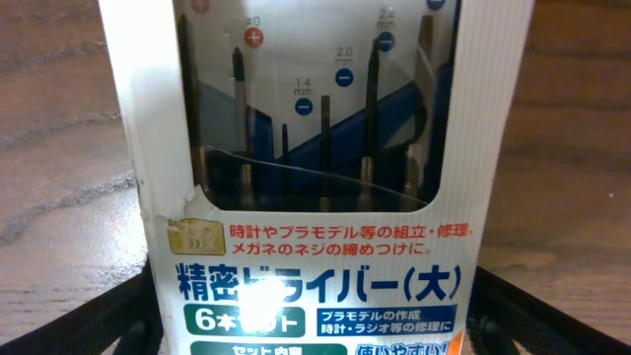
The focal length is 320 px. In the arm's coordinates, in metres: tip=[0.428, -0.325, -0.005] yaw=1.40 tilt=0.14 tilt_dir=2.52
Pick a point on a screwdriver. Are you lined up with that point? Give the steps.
Screwdriver: pixel (365, 207)
Going straight down, the gripper lands at: (311, 293)
Offset right in the picture ≈ 0.010 m
Offset up in the picture ≈ 0.035 m
Picture right, in the arm's axes = (cos(yaw), sin(yaw)) = (cos(1.40), sin(1.40)) = (0.170, 0.985)
Picture up, in the arm's axes = (-sin(yaw), cos(yaw)) = (-0.985, 0.170)
Move = offset right × picture right + offset up × picture up = 0.010 × (0.170, 0.985) + 0.035 × (-0.985, 0.170) = (-0.033, 0.016) m
Target = tip + move = (0.428, -0.325) + (-0.033, 0.016) = (0.395, -0.309) m
Distance to move = √((-0.033)² + 0.016²) = 0.037 m
Lined up (within 0.02 m)? 0.037 ≥ 0.02, so no
